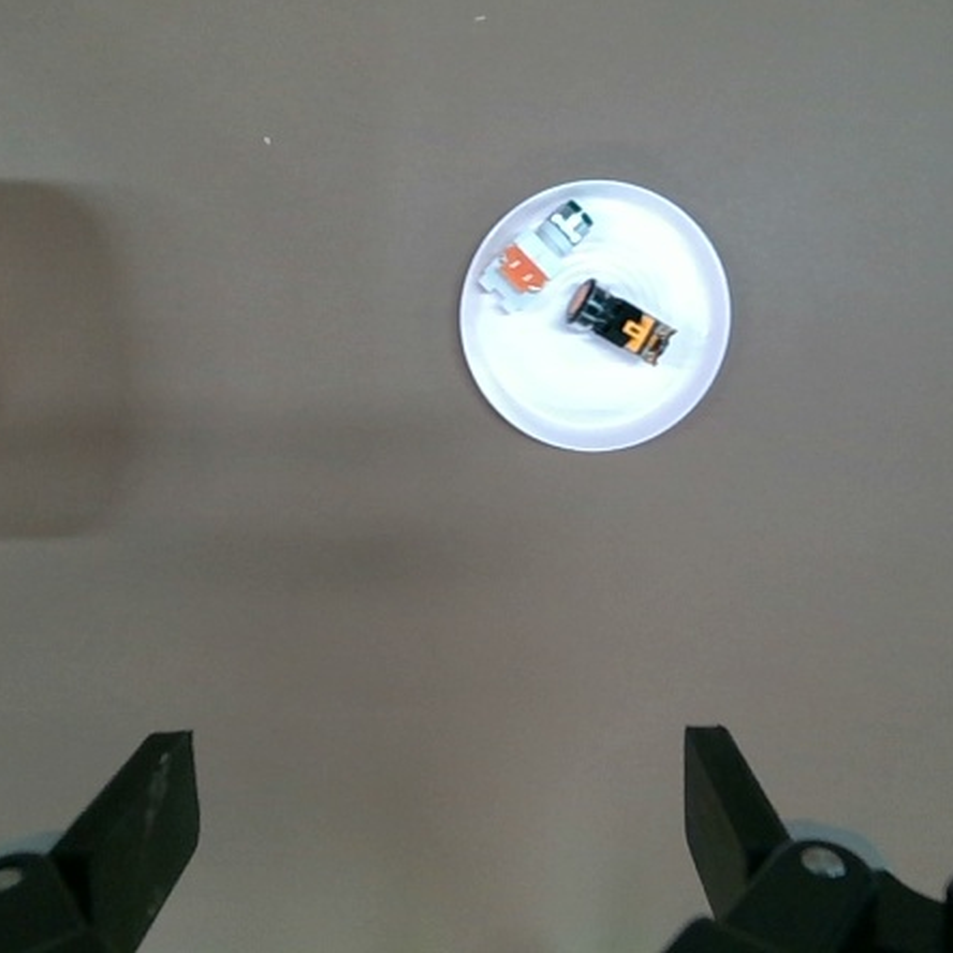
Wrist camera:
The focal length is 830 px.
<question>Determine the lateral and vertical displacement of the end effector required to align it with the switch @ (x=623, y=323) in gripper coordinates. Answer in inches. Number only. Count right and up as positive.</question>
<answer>(4.0, 3.6)</answer>
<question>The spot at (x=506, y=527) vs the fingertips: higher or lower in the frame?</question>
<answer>higher</answer>
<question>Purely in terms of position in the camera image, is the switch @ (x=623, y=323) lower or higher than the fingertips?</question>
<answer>higher</answer>
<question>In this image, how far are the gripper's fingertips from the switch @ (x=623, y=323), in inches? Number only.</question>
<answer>16.9</answer>
